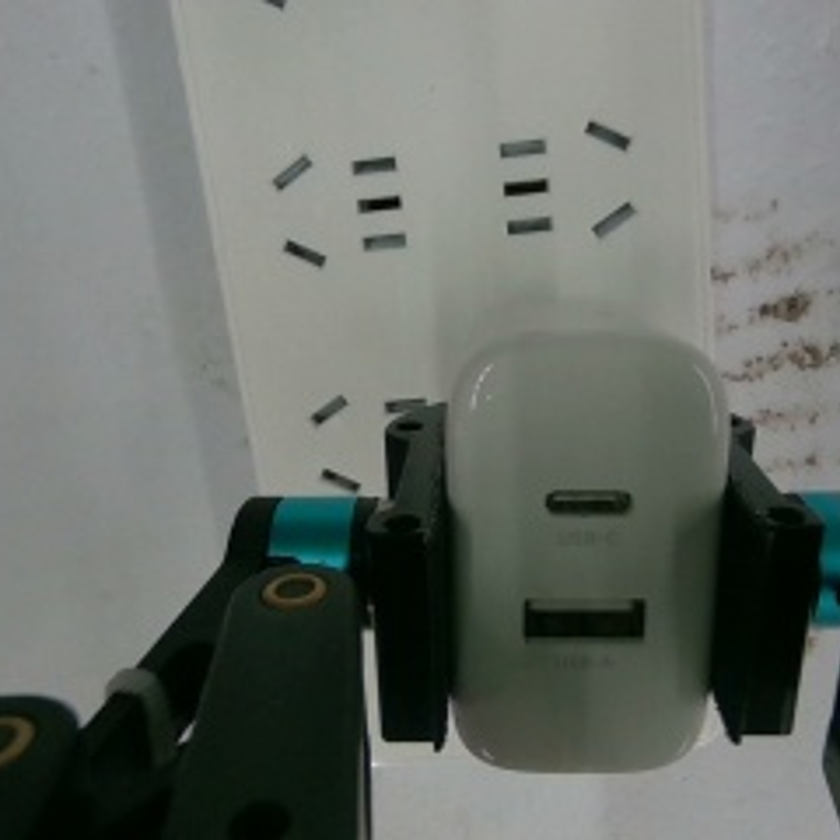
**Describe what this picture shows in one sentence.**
A black gripper with teal parts holds a white USB charger above a white power strip with several outlets.

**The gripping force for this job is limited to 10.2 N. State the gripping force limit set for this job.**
The gripping force limit is 10.2 N.

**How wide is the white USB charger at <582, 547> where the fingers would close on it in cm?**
3.0

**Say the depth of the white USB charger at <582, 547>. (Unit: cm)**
8.6

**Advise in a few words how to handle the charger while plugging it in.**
Grip its sides and keep it aligned.

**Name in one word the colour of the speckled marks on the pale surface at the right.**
Brown

